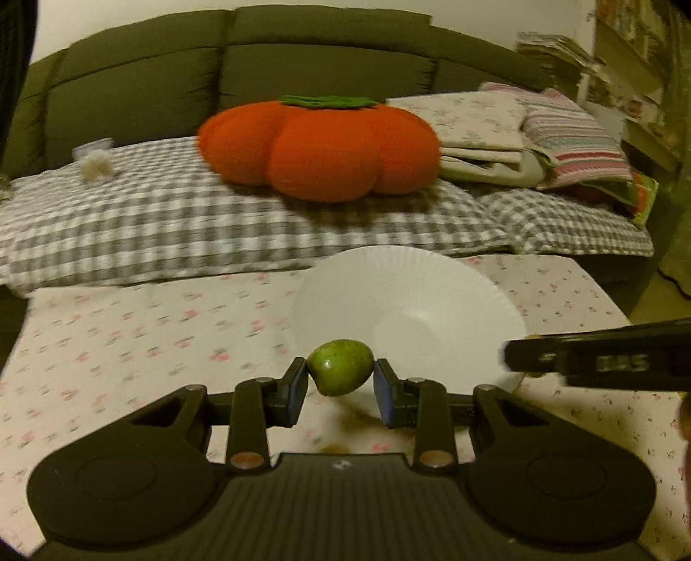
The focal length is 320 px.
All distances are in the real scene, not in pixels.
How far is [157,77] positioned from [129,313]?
0.71 m

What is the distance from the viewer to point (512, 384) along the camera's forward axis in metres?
0.21

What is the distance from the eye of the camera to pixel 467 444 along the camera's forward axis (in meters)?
0.21

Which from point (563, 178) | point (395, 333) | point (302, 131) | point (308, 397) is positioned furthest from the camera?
point (563, 178)

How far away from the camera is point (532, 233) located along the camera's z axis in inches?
17.62

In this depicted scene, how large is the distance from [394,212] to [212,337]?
0.891ft

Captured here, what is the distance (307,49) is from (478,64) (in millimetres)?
532

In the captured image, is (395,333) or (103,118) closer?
(395,333)

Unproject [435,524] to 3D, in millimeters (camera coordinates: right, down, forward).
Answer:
(16, 39, 42)

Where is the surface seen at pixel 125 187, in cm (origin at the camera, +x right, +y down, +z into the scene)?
(-32.1, -15.4, 38.2)

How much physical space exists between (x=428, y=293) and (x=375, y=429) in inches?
6.28

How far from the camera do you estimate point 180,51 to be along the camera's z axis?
23.52 inches

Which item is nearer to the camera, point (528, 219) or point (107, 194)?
point (107, 194)

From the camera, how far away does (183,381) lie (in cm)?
23.8

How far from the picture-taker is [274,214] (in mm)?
367

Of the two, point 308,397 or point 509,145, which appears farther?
point 509,145

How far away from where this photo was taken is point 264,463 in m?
0.06

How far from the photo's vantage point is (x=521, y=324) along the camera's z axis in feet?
0.87

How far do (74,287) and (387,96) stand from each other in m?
0.81

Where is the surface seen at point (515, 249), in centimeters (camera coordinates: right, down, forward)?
(25.0, -5.9, 41.0)

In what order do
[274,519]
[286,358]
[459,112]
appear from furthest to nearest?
[459,112] > [286,358] > [274,519]

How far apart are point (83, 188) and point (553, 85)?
4.683 feet

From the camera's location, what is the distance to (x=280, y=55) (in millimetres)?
668
